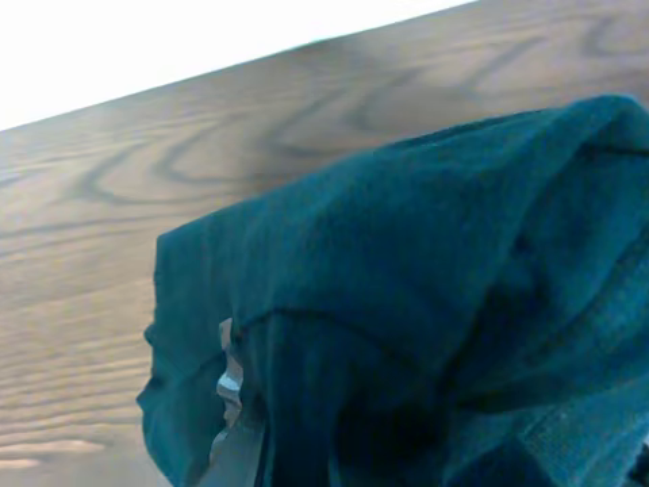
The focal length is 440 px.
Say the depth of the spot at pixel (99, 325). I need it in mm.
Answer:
The camera is 399 millimetres from the spot at pixel (99, 325).
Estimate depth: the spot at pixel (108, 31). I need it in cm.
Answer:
About 36.8 centimetres from the camera.
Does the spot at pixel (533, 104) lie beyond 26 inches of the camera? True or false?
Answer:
false
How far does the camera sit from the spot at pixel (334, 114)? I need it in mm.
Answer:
448 millimetres from the camera.
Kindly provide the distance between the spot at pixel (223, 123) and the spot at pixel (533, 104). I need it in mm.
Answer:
Around 307 millimetres, point to point.
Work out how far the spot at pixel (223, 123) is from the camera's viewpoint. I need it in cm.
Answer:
About 45.0 centimetres.
